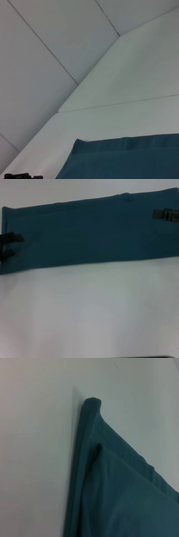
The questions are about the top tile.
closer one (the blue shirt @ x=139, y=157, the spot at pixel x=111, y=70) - the blue shirt @ x=139, y=157
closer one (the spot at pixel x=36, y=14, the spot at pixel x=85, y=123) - the spot at pixel x=85, y=123
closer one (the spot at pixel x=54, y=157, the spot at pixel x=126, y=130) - the spot at pixel x=126, y=130
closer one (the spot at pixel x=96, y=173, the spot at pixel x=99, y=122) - the spot at pixel x=96, y=173
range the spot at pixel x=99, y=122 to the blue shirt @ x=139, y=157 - 227 mm
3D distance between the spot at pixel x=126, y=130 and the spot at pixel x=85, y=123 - 189 mm
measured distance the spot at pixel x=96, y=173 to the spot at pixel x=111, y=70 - 523 mm
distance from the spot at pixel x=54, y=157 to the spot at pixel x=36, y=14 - 667 mm
